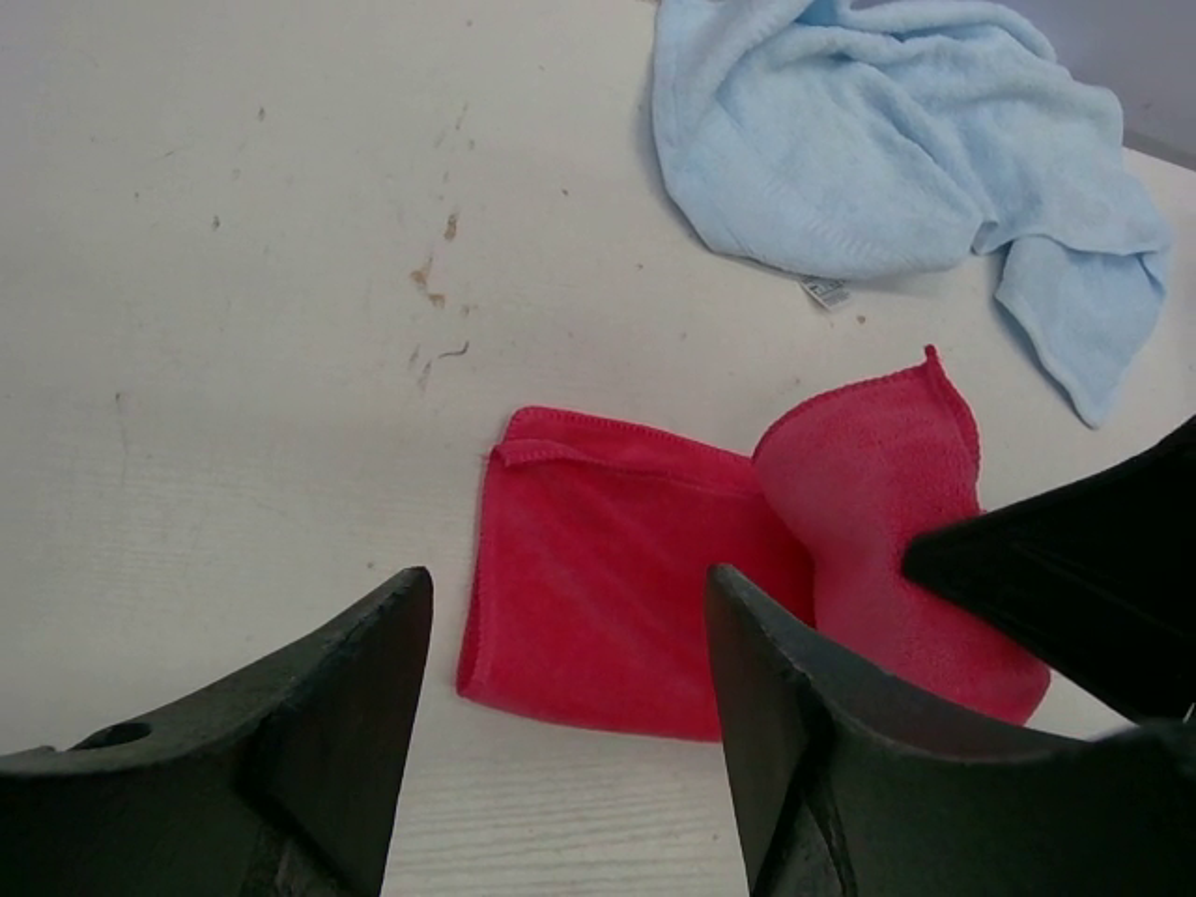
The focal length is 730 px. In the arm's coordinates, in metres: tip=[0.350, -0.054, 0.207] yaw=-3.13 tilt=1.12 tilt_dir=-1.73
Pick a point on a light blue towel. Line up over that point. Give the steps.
Light blue towel: at (841, 141)
Spot straight below the gripper: (440, 611)
Offset right in the image ~ 0.239 m
Offset up in the image ~ 0.305 m
Image right, in the arm's axes = (cos(yaw), sin(yaw)) = (cos(-3.13), sin(-3.13)) = (-1.000, -0.012)
Image up, in the arm's axes = (-sin(yaw), cos(yaw)) = (0.012, -1.000)
Move = offset right * image right + offset up * image up = 0.239 * (-1.000, -0.012) + 0.305 * (0.012, -1.000) = (-0.235, -0.308) m
Target = tip + move = (0.350, -0.054) + (-0.235, -0.308) = (0.115, -0.362) m
Distance to move = sqrt((-0.235)**2 + (-0.308)**2) = 0.387 m
Lined up to begin with (within 0.02 m)? 0.387 >= 0.02, so no
